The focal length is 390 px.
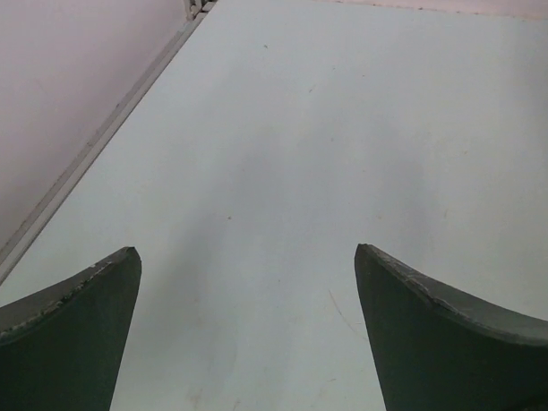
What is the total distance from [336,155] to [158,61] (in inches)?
10.71

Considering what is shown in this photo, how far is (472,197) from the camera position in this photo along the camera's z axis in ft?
0.992

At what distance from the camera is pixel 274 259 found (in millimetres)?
277

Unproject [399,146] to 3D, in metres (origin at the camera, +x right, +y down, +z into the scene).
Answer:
(0.108, -0.051, 0.338)

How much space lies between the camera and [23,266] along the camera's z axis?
11.08 inches

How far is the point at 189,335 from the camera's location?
0.246m

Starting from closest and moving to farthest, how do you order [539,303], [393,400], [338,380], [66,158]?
[393,400] → [338,380] → [539,303] → [66,158]

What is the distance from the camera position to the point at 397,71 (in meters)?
0.402

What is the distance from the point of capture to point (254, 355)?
237 millimetres

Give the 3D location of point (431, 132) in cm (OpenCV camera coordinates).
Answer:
(13.7, -6.4, 34.7)

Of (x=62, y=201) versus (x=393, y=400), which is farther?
(x=62, y=201)

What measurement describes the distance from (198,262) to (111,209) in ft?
0.308

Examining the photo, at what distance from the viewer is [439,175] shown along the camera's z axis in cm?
31.7

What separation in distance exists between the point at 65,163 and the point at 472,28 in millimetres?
464

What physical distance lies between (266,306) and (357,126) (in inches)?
7.43

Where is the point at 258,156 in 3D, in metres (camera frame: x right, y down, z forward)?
(-0.014, -0.043, 0.338)

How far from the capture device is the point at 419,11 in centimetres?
46.9

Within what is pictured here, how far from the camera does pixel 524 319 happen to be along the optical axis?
0.082 meters

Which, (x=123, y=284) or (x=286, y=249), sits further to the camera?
(x=286, y=249)

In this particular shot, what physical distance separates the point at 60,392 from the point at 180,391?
0.517 ft

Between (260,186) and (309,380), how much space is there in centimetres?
15.2

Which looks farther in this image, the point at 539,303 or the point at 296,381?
the point at 539,303

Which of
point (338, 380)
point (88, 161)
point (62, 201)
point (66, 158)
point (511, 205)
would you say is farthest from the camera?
point (66, 158)
